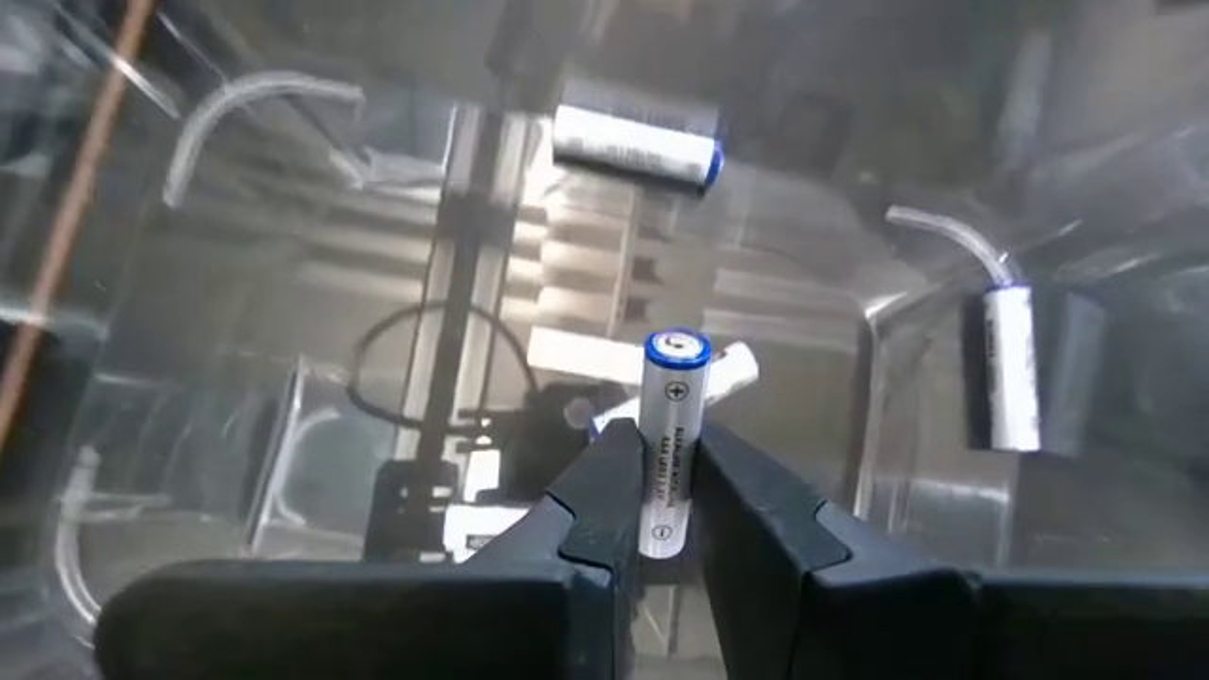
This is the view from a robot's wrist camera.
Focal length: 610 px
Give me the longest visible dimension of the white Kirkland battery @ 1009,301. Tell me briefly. Approximately 0.045m.
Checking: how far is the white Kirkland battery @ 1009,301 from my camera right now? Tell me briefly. Estimated at 0.169m.
